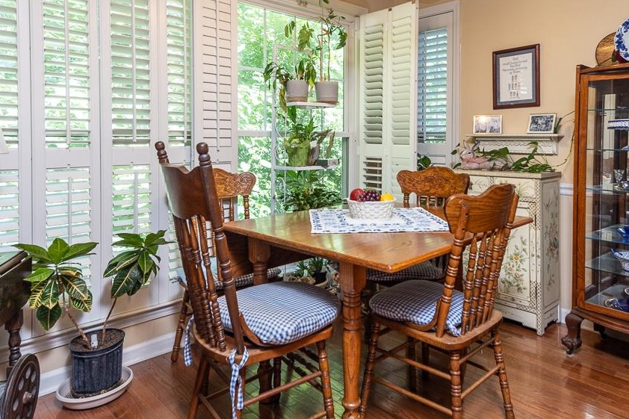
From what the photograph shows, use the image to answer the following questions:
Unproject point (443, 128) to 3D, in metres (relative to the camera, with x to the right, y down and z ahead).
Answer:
(1.03, -0.65, 3.59)

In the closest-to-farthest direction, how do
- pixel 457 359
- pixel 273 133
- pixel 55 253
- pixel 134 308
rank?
pixel 457 359
pixel 55 253
pixel 134 308
pixel 273 133

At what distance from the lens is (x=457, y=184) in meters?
2.63

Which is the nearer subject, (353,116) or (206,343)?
(206,343)

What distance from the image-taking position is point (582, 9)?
2.73 m

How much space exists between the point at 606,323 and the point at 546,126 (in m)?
1.27

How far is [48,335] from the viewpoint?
8.02 feet

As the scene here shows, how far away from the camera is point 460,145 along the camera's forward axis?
3.49 metres

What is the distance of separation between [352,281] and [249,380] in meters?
0.67

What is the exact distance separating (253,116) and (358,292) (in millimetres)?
1835

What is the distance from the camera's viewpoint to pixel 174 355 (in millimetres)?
2722

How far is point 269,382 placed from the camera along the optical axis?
2156mm

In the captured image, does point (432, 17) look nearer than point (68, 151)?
No

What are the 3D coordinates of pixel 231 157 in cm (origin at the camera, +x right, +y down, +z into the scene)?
(-51, -33, 293)

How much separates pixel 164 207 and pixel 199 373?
1.15 meters

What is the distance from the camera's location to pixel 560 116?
290 centimetres

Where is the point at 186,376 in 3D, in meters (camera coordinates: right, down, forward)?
(-0.65, 0.85, 2.55)

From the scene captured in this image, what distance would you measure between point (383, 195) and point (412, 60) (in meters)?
1.45

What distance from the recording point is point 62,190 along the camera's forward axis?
7.91ft

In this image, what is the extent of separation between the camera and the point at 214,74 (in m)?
2.78

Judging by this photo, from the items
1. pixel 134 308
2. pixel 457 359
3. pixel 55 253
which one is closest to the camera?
pixel 457 359

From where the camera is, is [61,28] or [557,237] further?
[557,237]

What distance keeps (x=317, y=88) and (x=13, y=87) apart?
1.69m
